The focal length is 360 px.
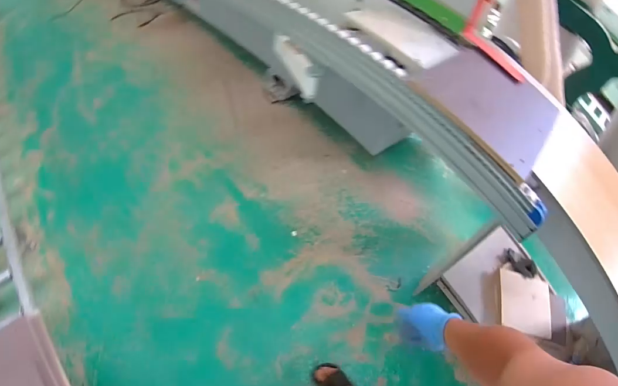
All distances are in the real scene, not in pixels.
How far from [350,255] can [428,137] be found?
83.1 centimetres

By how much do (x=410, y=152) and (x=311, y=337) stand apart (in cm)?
114.7

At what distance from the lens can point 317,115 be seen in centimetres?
204.9

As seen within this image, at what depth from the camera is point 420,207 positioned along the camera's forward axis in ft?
6.11

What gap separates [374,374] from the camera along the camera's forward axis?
1351mm

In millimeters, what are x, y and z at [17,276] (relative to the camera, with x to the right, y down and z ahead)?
(-1061, 282, 975)

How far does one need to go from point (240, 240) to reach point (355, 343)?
0.67 metres

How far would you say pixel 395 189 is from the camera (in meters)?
1.90

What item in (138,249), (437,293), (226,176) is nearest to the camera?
(138,249)

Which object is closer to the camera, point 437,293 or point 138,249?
point 138,249

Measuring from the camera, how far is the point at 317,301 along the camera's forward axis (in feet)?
4.81

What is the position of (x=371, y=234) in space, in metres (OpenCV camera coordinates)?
(0.308, 0.194, 1.722)

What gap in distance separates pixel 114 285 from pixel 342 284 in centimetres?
99.1

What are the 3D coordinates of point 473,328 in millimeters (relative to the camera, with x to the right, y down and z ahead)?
(257, 191, 475)

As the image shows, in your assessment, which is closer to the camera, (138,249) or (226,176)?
(138,249)

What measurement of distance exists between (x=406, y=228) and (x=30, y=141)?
7.207ft

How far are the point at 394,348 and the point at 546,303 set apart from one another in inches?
29.91

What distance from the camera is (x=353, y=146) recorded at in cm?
197.4

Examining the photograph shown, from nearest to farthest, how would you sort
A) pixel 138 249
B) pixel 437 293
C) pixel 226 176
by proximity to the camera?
pixel 138 249 → pixel 437 293 → pixel 226 176

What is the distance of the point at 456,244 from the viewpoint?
177.1 cm

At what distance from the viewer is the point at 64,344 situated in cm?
112.0

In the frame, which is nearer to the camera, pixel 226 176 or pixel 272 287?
pixel 272 287

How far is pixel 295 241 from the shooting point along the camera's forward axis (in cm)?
161.6
